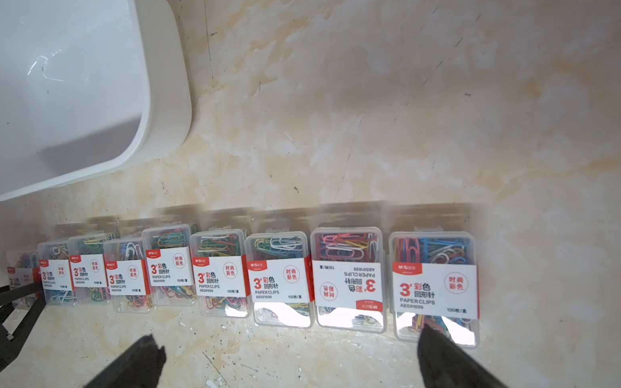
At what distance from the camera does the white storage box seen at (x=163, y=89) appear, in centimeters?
19.8 centimeters
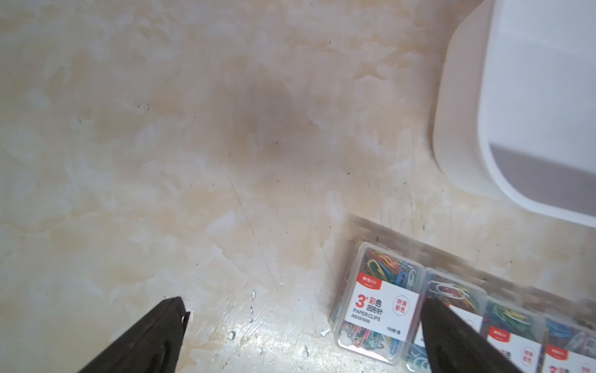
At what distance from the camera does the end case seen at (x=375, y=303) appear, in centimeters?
18.1 centimeters
